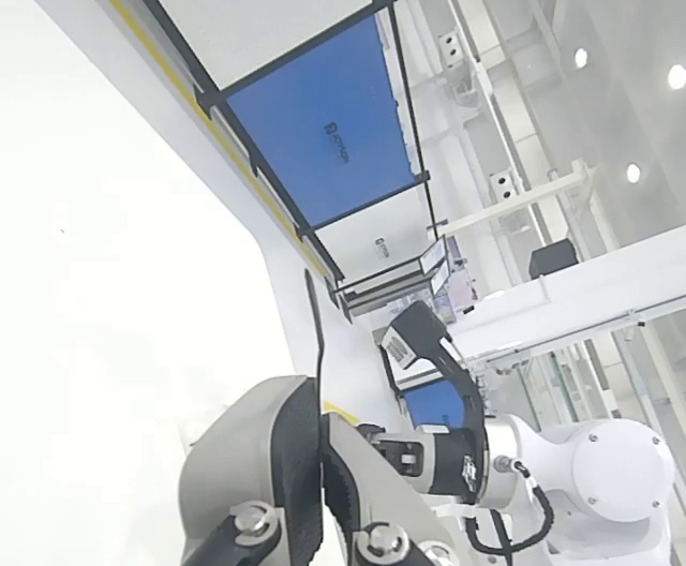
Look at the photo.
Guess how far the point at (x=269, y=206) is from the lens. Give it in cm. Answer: Its depth is about 326.7 cm.
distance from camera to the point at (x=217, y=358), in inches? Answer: That's 19.7 in.
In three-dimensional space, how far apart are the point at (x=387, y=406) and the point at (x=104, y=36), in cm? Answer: Looks like 330.8 cm.
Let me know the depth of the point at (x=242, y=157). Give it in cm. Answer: Approximately 307.5 cm.
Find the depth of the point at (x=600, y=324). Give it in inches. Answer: Depth: 157.9 in.
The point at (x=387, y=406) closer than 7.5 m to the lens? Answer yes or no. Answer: Yes.
